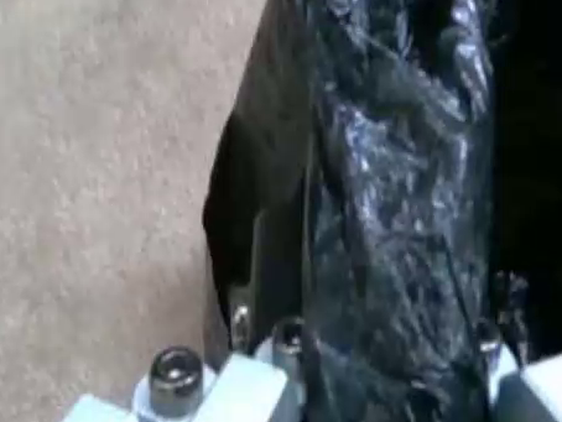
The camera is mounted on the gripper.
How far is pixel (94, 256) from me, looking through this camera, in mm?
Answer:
I'd estimate 350 millimetres.
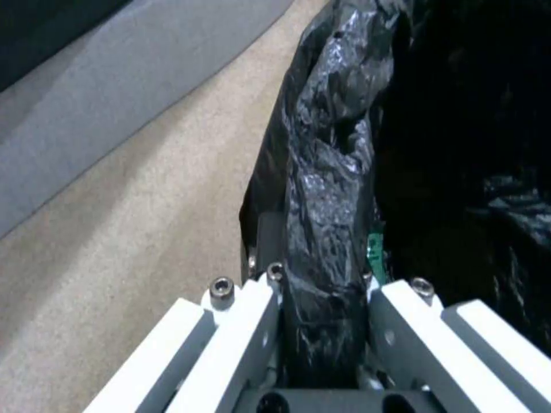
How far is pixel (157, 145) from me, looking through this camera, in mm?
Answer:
I'd estimate 572 millimetres.
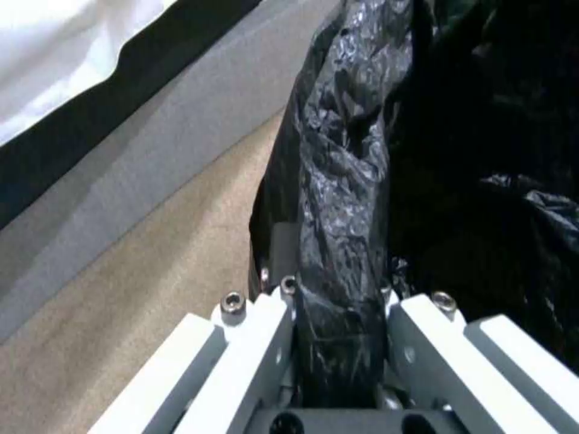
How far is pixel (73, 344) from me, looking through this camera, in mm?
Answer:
I'd estimate 443 millimetres.
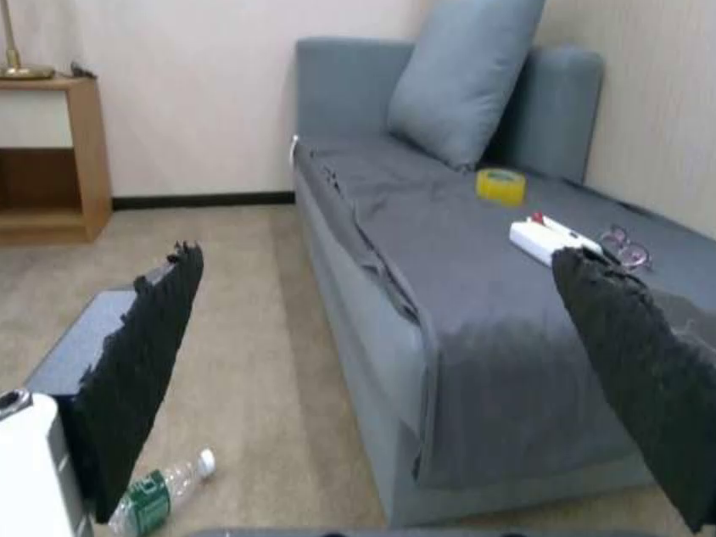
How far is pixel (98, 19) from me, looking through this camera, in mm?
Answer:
I'd estimate 1601 millimetres.
